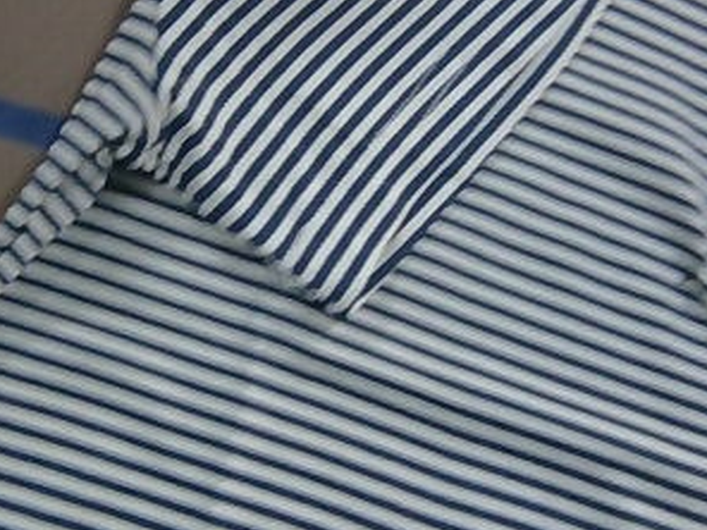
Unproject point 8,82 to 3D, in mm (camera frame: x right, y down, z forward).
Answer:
(-88, -46, 275)

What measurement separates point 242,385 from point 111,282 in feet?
0.146

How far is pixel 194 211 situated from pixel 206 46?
0.044 meters

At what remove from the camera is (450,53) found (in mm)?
324

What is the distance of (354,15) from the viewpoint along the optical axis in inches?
12.36

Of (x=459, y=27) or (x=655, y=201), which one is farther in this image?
(x=655, y=201)

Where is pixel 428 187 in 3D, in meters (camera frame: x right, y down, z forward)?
(0.021, -0.022, 0.317)

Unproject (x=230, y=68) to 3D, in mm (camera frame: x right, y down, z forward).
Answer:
(-33, -53, 296)

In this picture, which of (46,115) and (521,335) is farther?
(521,335)

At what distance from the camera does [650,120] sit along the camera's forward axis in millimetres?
356

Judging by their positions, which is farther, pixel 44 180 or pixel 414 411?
pixel 414 411

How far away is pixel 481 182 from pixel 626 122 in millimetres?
57

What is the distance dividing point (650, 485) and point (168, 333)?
0.151 m

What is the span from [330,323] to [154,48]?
3.47 inches

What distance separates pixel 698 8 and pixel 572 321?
0.115 meters

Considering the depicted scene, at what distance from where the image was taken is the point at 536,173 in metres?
0.337

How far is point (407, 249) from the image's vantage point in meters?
0.315

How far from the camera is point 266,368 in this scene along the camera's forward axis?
0.299 metres

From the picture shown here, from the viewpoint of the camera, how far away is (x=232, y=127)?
295mm

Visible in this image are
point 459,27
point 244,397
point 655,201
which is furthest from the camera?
point 655,201

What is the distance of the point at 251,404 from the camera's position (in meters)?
0.297

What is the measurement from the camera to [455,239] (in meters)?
0.324

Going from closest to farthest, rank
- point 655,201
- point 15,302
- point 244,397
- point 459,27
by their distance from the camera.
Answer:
1. point 15,302
2. point 244,397
3. point 459,27
4. point 655,201
